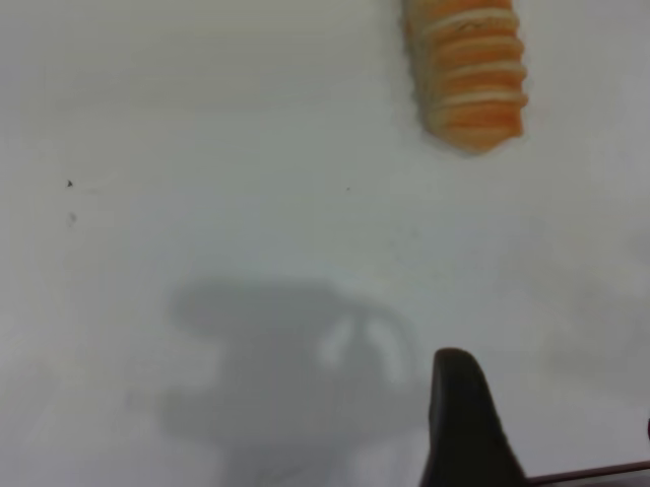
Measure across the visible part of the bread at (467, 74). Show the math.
True size ≈ 6.9 cm
Endpoints: (412, 78), (525, 70)
Size in pixels = √((525 - 412)² + (78 - 70)²) = 113 px
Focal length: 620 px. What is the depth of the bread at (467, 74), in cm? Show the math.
Depth = focal length · true size / size in pixels = 620 · 6.9 / 113 = 37.9 cm
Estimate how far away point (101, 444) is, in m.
0.356
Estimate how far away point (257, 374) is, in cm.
36.7
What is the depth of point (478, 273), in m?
0.386
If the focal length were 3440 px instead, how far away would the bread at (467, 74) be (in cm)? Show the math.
Depth = focal length · true size / size in pixels = 3440 · 6.9 / 113 = 210.1 cm
